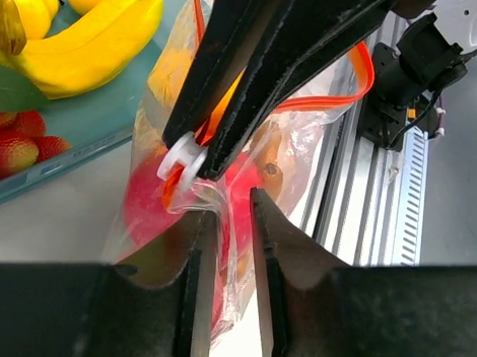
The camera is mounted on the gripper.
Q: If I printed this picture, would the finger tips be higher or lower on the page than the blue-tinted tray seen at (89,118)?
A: Lower.
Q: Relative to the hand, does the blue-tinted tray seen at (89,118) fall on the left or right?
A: Left.
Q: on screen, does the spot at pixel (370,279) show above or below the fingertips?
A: Below.
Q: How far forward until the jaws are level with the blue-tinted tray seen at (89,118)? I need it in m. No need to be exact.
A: 0.20 meters.
